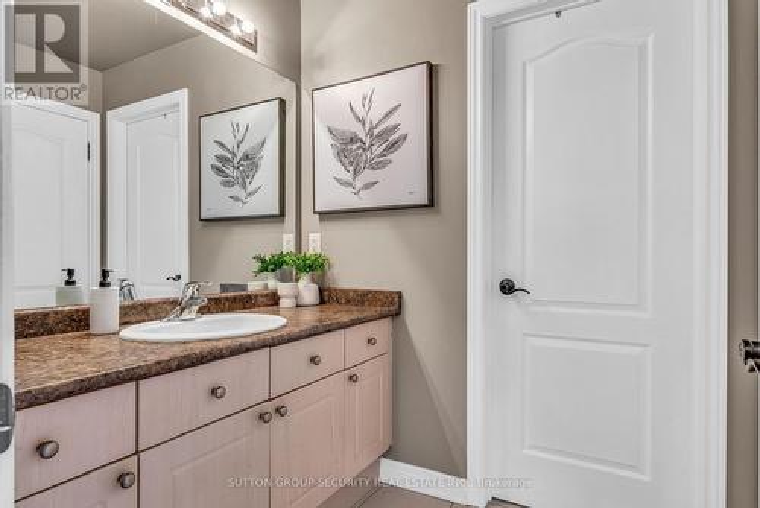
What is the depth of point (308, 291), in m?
2.100
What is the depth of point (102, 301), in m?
1.311
